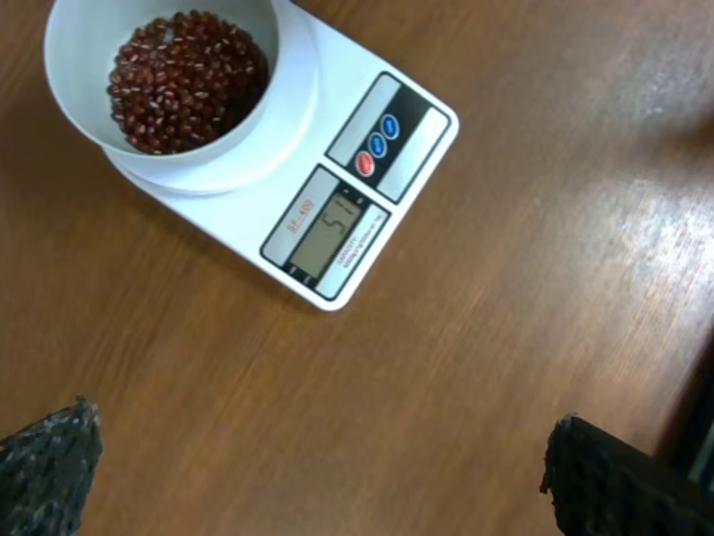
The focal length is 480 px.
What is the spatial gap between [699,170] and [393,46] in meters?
0.224

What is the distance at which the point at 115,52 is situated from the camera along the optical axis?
10.87 inches

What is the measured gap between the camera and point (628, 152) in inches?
13.20

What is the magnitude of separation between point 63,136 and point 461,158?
27.1 centimetres

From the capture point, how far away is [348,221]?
0.301 meters

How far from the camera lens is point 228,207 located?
29.0 centimetres

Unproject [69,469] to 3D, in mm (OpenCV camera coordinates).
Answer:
(-51, 36, 82)

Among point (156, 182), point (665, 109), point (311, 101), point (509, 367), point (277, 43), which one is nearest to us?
point (277, 43)

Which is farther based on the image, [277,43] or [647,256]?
[647,256]

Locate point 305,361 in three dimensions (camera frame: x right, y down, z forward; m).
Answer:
(-0.033, 0.059, 0.308)

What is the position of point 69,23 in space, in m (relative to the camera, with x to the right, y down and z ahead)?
(-0.150, -0.128, 0.242)

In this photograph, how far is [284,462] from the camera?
11.82 inches

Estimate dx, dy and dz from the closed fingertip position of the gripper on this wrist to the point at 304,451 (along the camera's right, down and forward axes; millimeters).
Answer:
(-27, 82, 207)

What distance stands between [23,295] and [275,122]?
0.200m

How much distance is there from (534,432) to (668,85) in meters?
0.254

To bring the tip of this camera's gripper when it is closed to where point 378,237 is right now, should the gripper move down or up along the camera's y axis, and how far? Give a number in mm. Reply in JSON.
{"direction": "up", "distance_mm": 53}

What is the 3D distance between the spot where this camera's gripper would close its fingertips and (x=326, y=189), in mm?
221

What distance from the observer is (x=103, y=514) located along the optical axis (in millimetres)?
290

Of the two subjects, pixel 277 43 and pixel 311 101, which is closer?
pixel 277 43

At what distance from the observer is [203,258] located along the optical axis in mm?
312

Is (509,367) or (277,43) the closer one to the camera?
(277,43)

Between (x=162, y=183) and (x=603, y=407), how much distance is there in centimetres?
30.6

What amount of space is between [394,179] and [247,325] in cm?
13.2

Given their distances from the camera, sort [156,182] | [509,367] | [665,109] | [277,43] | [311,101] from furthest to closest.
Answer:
[665,109] → [509,367] → [311,101] → [156,182] → [277,43]

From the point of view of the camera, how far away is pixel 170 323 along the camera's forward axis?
0.306 m

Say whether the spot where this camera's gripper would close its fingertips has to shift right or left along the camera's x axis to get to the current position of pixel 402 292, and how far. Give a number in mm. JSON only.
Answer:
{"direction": "right", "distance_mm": 35}

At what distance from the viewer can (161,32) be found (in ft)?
0.918
